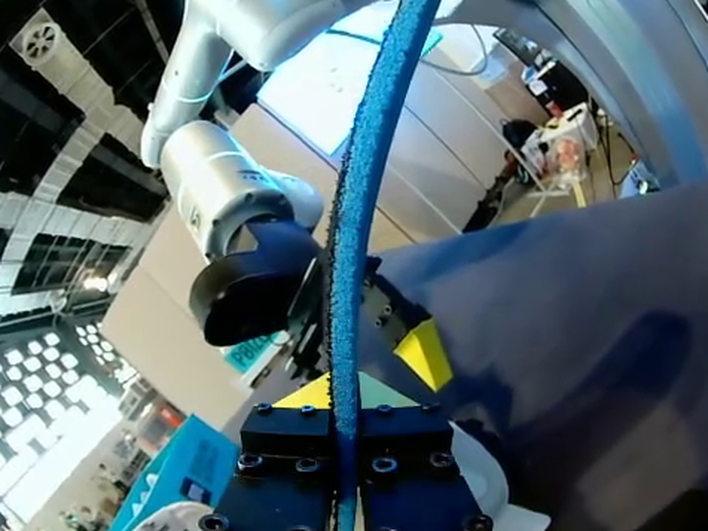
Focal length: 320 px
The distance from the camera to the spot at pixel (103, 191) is 4.4 m.
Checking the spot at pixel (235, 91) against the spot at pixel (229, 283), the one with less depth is the spot at pixel (229, 283).
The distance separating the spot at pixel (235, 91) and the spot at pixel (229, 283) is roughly 6.5 m.
